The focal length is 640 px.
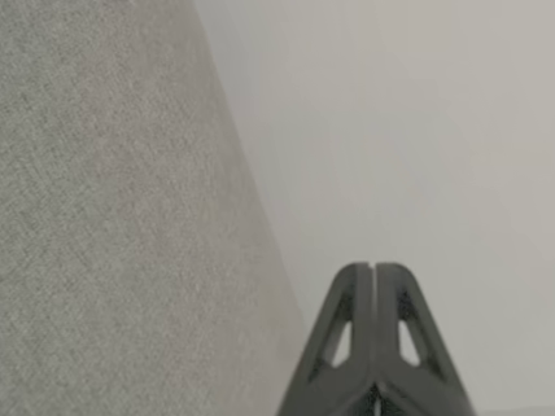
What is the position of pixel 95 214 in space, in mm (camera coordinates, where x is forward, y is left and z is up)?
(267, 69, -2)

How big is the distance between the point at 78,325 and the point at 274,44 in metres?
0.410

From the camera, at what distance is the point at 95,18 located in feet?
0.956

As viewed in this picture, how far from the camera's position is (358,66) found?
0.596 m

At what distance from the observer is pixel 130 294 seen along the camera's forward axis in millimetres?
283

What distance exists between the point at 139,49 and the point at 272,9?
0.286m

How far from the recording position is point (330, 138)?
25.41 inches

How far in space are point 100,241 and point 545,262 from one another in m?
0.535

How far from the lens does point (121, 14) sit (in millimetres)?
317

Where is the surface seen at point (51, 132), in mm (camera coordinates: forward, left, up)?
(249, 81, 28)

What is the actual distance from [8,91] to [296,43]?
39.8 cm

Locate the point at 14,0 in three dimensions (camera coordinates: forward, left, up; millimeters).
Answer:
(240, 92, 74)

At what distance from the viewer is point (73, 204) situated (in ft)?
0.838

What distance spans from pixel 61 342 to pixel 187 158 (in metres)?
0.140

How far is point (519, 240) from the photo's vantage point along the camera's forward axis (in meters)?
0.654

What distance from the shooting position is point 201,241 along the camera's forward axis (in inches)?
14.21

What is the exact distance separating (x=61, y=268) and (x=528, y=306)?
58.8cm

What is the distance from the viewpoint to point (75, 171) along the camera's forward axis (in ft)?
0.853
